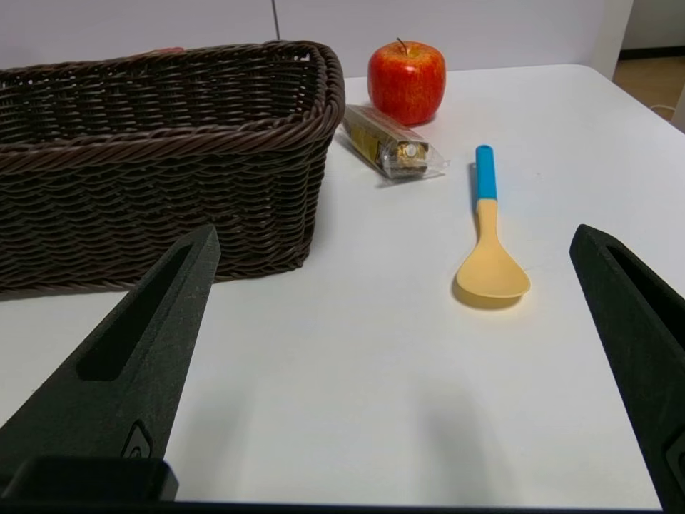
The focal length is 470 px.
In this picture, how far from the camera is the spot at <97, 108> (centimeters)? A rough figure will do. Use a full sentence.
From the viewpoint of this photo, the spot at <97, 108> is 42 cm away.
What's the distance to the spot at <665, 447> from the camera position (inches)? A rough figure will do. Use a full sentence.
Relative to the camera, the spot at <665, 447> sits at a depth of 3 in.
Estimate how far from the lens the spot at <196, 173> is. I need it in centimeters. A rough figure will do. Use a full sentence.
Relative to the camera, the spot at <196, 173> sits at a depth of 26 cm.
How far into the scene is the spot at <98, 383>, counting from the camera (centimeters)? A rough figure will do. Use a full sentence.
The camera sees the spot at <98, 383> at a depth of 8 cm.
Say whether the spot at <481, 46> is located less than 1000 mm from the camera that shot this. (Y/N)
Y.
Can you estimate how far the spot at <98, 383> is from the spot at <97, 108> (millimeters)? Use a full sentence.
The straight-line distance between the spot at <97, 108> and the spot at <98, 383> is 408 mm.
